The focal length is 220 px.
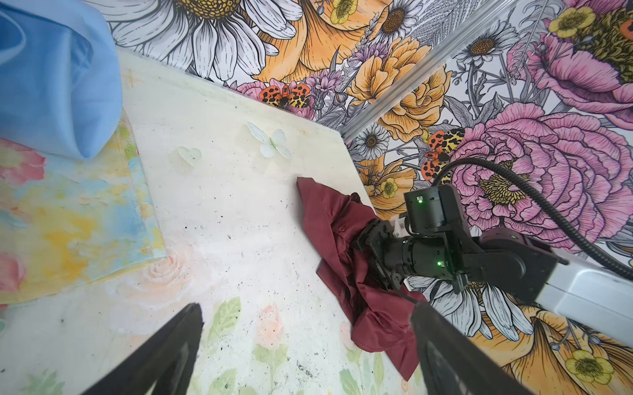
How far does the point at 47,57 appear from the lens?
0.18m

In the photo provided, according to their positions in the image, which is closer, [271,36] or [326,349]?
[326,349]

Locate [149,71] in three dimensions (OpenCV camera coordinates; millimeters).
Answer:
(-256, -179, 357)

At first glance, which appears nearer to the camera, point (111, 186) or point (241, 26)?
point (111, 186)

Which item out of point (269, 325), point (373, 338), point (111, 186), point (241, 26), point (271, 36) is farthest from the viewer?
point (271, 36)

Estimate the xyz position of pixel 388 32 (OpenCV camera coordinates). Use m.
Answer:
(0.191, -0.353, 0.529)

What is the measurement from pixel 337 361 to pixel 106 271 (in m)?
0.33

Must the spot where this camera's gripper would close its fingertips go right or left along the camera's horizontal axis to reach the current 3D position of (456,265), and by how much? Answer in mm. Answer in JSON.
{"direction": "right", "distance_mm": 197}

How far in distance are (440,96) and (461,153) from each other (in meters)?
0.17

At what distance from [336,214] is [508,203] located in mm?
441

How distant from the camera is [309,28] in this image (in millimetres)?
454

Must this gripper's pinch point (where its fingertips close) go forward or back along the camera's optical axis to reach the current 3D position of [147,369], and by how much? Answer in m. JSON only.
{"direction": "back", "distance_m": 0.034}

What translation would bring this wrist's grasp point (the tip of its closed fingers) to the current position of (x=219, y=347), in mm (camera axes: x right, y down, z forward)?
(-100, 115, 156)

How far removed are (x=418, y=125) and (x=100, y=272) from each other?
761 millimetres

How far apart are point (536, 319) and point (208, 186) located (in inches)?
29.27

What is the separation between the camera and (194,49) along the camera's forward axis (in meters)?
0.41

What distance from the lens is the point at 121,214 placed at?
0.24 m

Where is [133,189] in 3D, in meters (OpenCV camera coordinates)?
(-0.203, -0.001, 0.257)

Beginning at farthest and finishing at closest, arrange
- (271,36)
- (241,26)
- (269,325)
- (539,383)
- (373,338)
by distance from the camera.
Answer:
(539,383), (271,36), (241,26), (373,338), (269,325)

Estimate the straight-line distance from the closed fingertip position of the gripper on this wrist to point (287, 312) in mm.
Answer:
262

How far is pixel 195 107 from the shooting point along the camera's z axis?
0.39m

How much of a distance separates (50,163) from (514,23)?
89.5cm

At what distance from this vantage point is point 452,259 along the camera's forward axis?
29.6 cm

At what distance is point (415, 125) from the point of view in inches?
27.10

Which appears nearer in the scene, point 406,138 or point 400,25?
point 400,25

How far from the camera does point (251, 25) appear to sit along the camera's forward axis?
0.41 m

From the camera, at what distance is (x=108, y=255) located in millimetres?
216
